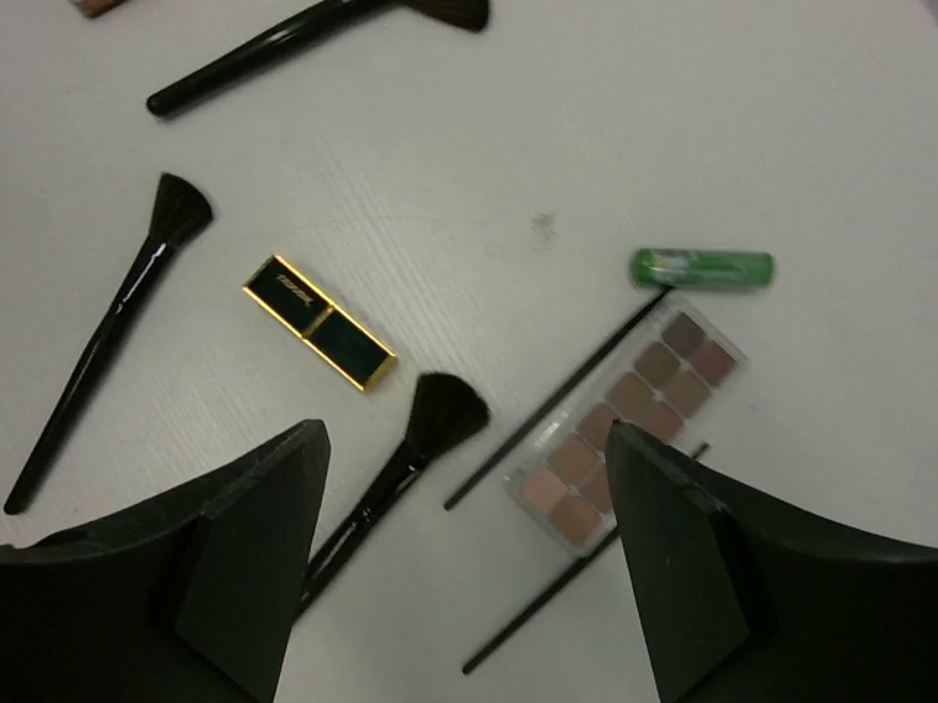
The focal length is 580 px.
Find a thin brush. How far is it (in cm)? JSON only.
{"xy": [513, 443], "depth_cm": 28.6}
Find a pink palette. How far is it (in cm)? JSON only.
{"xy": [630, 393], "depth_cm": 28.9}
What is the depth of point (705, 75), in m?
0.31
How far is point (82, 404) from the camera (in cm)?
27.2
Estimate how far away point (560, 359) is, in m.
0.29
